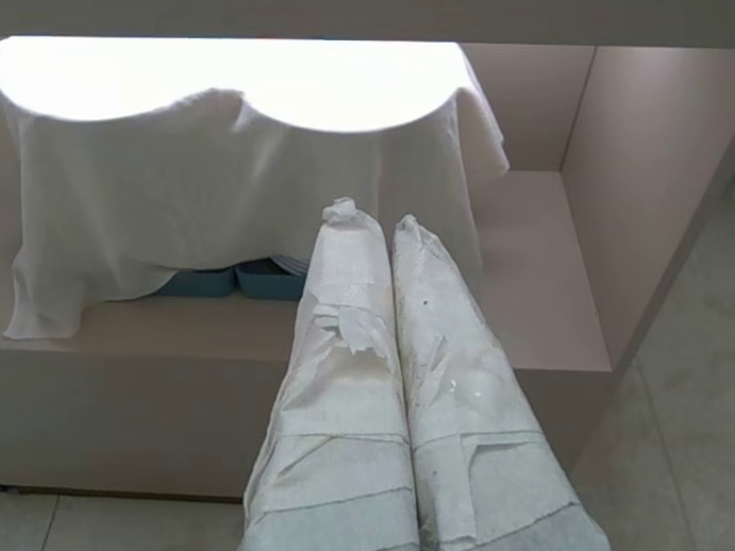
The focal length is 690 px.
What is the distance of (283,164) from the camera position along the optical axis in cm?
67.1

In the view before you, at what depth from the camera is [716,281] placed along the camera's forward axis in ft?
4.61

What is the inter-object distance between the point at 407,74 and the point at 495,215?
0.30m

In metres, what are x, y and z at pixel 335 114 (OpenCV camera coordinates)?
(-0.031, -0.153, 0.656)

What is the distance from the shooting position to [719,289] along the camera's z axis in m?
1.39

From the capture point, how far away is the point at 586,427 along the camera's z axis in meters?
0.87

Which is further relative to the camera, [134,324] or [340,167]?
[134,324]

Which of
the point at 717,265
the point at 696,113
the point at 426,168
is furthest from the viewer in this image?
the point at 717,265

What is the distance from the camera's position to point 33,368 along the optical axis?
2.606 feet

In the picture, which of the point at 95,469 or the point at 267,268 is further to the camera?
the point at 95,469

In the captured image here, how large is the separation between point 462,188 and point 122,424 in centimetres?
53.4

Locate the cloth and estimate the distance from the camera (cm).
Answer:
(155,193), 70.8 cm

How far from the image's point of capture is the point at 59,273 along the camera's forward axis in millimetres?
758

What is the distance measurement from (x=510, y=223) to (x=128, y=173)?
19.54 inches

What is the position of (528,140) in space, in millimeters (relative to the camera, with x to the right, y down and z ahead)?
(223, -189, 983)

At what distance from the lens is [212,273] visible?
2.629 feet

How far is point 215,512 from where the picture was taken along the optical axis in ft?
3.48

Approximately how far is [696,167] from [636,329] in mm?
189
